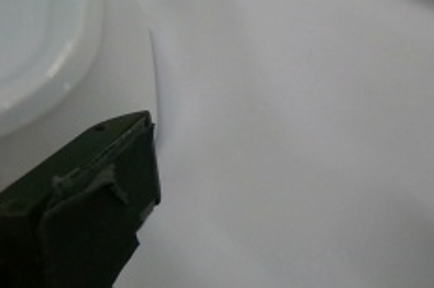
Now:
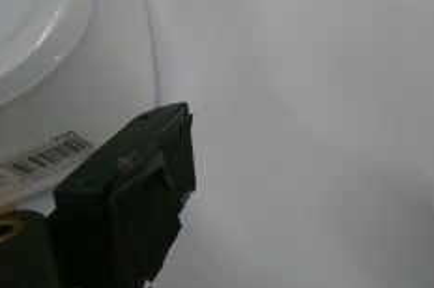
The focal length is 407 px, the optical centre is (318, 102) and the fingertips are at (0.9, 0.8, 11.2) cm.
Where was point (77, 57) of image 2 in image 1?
[86, 86]
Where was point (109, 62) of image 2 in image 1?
[116, 93]
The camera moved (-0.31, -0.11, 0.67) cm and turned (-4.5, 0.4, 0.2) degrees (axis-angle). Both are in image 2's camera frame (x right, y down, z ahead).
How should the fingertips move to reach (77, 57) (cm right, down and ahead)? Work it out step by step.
Same point in image 1: (86, 86)
Lens distortion: small
With the camera's turn undone = (86, 86) rotated by (4.5, -0.4, -0.2) degrees = (81, 55)
Shift in x = 81 - 77 = 4 px, too small to triangulate
Depth by eye ≈ 11.9 cm
Right of the camera = (x - centre x) * depth / focal length = (77 - 318) * 11.9 / 407 = -7.0 cm
Down from the camera = (y - centre y) * depth / focal length = (57 - 102) * 11.9 / 407 = -1.3 cm
From the fingertips = (right, down, depth) - fingertips = (-7.0, -1.3, 11.9) - (0.9, 0.8, 11.2) = (-7.9, -2.1, 0.7) cm
Between the fingers? no
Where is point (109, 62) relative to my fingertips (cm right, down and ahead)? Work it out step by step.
Same point in image 1: (116, 93)
Lens distortion: small
With the camera's turn undone = (116, 93) rotated by (4.5, -0.4, -0.2) degrees = (111, 62)
Shift in x = 111 - 109 = 2 px, too small to triangulate
Depth by eye ≈ 13.5 cm
Right of the camera = (x - centre x) * depth / focal length = (109 - 318) * 13.5 / 407 = -6.9 cm
Down from the camera = (y - centre y) * depth / focal length = (62 - 102) * 13.5 / 407 = -1.3 cm
From the fingertips = (right, down, depth) - fingertips = (-6.9, -1.3, 13.5) - (0.9, 0.8, 11.2) = (-7.8, -2.1, 2.3) cm
Between the fingers? no
